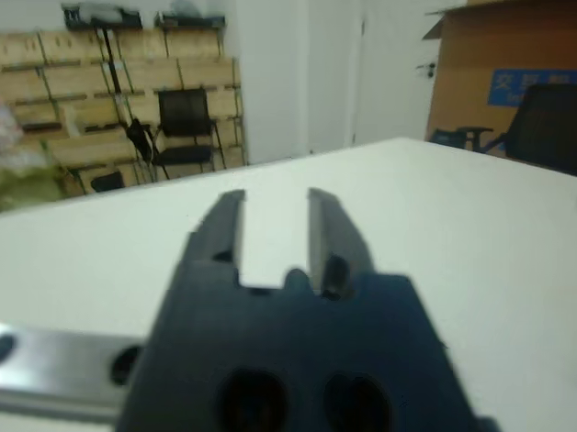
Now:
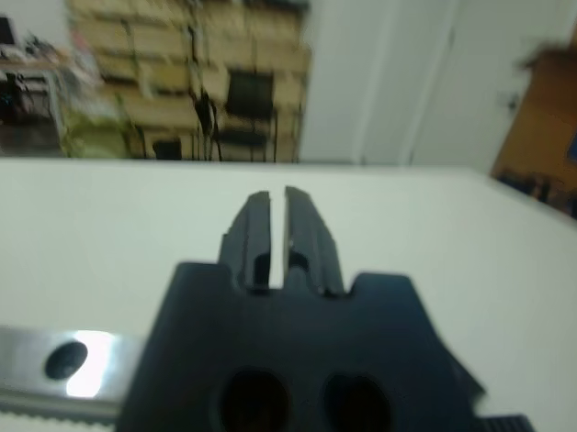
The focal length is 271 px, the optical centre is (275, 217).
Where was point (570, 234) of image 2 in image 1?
[504, 171]
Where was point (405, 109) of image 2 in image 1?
[337, 97]
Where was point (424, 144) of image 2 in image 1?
[363, 125]
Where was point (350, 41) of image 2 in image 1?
[270, 43]
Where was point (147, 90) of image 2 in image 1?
[73, 130]
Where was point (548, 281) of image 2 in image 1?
[491, 218]
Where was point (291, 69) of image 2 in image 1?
[221, 80]
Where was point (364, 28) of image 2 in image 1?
[280, 28]
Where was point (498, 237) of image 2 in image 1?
[437, 190]
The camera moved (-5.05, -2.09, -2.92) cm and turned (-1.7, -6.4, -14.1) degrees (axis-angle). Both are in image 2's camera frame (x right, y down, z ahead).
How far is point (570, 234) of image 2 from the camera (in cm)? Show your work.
Match in image 1: (504, 171)
Lens distortion: too large to triangulate
Estimated depth ≈ 58.5 cm
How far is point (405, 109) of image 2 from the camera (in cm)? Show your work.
Match in image 1: (337, 97)
Lens distortion: small
Without the rotation = (337, 97) rotated by (1.7, 6.4, 14.1) degrees = (401, 106)
Parallax in x = 401 - 405 = -4 px, too small to triangulate
Estimated depth ≈ 285.6 cm
